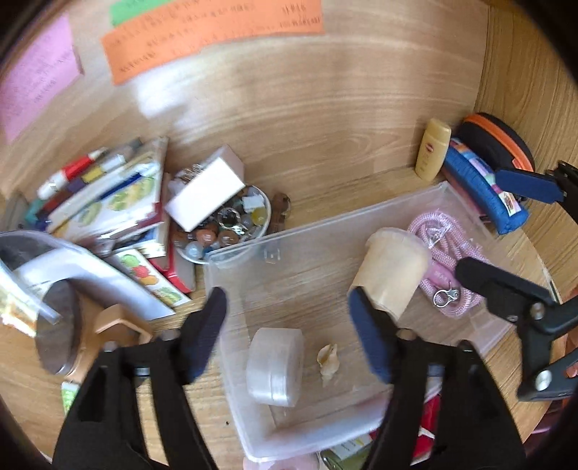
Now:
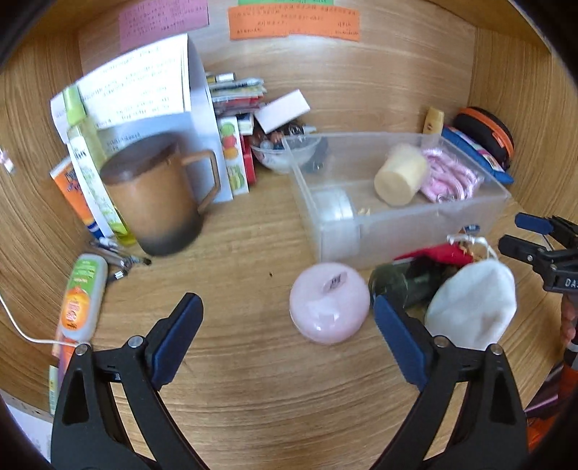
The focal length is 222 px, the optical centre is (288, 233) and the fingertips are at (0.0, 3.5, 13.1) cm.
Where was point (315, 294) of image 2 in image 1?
out of view
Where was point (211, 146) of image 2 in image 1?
[120, 285]
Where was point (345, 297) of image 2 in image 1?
out of view
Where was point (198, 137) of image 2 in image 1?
[101, 278]
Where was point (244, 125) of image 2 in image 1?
[150, 245]
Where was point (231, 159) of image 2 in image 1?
[153, 284]
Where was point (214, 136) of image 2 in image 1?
[118, 276]
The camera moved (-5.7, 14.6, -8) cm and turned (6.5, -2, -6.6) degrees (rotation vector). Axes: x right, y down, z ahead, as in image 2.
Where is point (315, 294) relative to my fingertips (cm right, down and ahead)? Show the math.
In image 1: out of view, so can't triangulate
Depth ≈ 15.0 cm
Right of the camera = (x − centre x) × depth ÷ focal length = (315 − 288) × 15.0 ÷ 222 = 1.8 cm
Down from the camera = (y − centre y) × depth ÷ focal length = (294 − 233) × 15.0 ÷ 222 = 4.1 cm
From the fingertips = (right, down, depth) − fingertips = (1.8, 4.1, 15.0) − (0.0, 3.5, 13.1) = (1.8, 0.6, 1.9) cm
Would closing now pinch that exact spot? no
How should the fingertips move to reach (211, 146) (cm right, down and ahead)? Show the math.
In image 1: (120, 285)
Lens distortion: too large to triangulate
Depth ≈ 23.1 cm
Right of the camera ≈ -8.9 cm
Down from the camera ≈ -10.0 cm
From the fingertips = (right, down, depth) − fingertips = (-8.9, -10.0, 23.1) − (0.0, 3.5, 13.1) = (-8.9, -13.5, 10.0) cm
Would closing now pinch that exact spot? no
